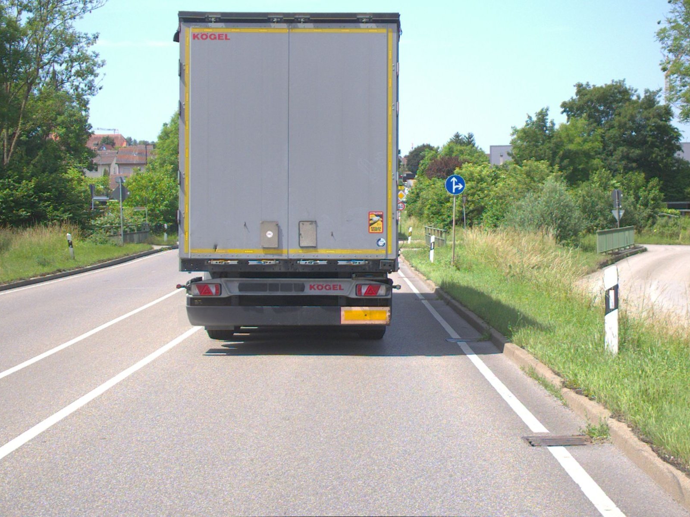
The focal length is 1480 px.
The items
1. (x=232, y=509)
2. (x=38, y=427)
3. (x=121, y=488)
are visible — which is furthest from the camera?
(x=38, y=427)

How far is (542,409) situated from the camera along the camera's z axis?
12634mm

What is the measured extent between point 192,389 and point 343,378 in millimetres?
1820

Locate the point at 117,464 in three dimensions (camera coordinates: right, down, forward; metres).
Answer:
(-1.50, 1.35, 9.76)

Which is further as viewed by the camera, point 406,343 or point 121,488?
point 406,343

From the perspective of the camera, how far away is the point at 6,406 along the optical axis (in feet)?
41.5

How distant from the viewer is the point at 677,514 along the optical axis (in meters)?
7.91

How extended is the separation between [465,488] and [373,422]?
2995 mm

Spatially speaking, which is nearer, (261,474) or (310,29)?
(261,474)

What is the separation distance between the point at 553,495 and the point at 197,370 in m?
7.96

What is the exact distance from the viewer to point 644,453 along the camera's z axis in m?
9.46

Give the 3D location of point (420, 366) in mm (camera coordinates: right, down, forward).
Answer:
(840, 1203, 16497)

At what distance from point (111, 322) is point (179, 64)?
25.6 feet

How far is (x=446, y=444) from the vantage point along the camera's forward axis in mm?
10510

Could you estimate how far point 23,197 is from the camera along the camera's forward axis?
206 ft

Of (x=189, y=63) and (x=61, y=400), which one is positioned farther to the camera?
(x=189, y=63)

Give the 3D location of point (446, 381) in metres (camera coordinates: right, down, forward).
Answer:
(1.02, 1.24, 14.86)

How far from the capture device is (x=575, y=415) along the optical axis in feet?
39.8

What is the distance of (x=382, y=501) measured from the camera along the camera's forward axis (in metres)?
8.39

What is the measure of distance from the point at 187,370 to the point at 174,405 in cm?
312

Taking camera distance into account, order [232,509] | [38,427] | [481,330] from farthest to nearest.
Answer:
[481,330] → [38,427] → [232,509]

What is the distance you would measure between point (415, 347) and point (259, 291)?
3.20 metres

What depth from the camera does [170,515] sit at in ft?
25.8
